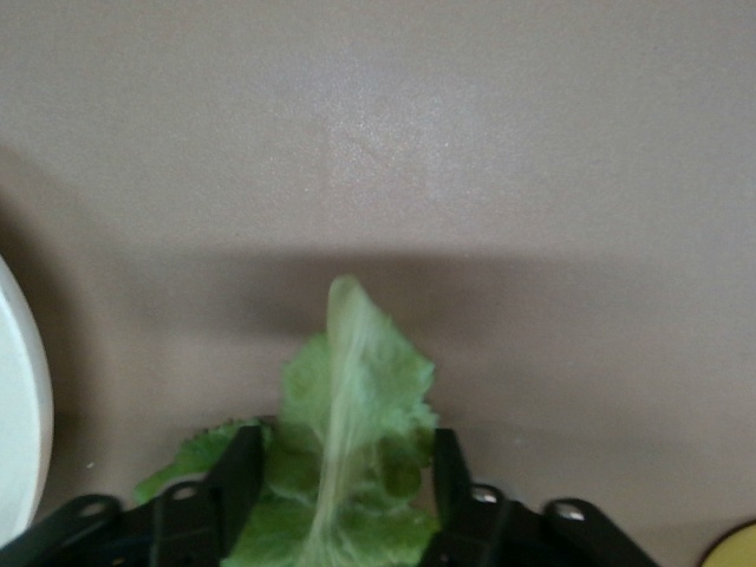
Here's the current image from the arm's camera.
**Tell me how to nudge the arm so it's aiming right at the white plate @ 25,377.
Options: right by 10.0cm; up by 3.4cm | right by 10.0cm; down by 3.4cm | left by 10.0cm; up by 3.4cm | left by 10.0cm; down by 3.4cm**
left by 10.0cm; up by 3.4cm

**distance gripper fingertips→the green lettuce leaf @ 350,445?
Options: 1.7cm | 0.9cm | 3.1cm**
3.1cm

**For this image, determine the depth of the white plate.
Options: 5.0cm | 23.6cm | 14.0cm | 8.3cm**
14.0cm

